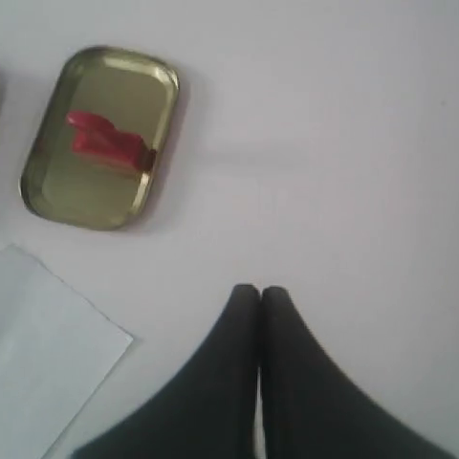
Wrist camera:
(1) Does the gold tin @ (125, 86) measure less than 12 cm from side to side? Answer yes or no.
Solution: yes
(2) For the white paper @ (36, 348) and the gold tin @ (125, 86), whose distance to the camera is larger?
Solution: the gold tin
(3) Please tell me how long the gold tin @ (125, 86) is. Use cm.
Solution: 14.3 cm
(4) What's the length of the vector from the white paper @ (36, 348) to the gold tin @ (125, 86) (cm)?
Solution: 19.7 cm
